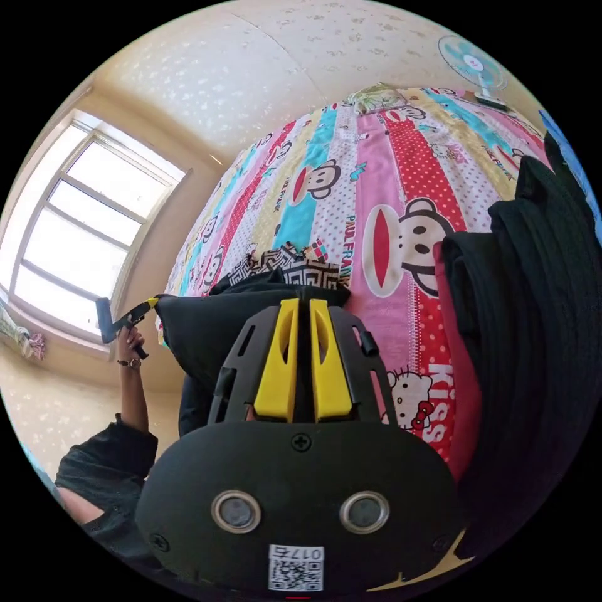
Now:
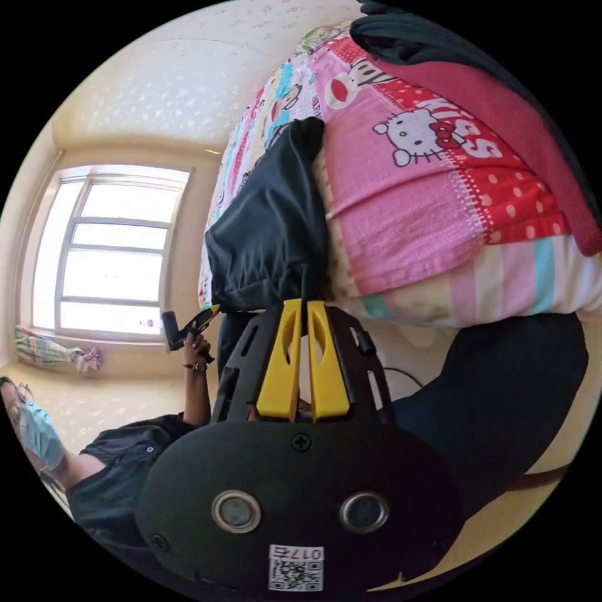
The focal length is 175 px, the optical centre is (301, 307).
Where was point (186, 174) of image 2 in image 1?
[181, 173]
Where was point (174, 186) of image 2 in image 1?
[166, 180]
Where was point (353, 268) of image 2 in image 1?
hidden
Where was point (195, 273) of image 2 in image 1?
[156, 285]
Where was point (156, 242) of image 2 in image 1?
[125, 235]
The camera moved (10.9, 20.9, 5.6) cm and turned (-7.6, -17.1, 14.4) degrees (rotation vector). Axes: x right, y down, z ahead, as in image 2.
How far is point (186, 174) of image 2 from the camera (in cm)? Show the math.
In image 1: (181, 173)
Lens distortion: too large to triangulate
Depth ≈ 126.9 cm
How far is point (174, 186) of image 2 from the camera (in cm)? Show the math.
In image 1: (166, 180)
Lens distortion: too large to triangulate
Depth ≈ 132.1 cm
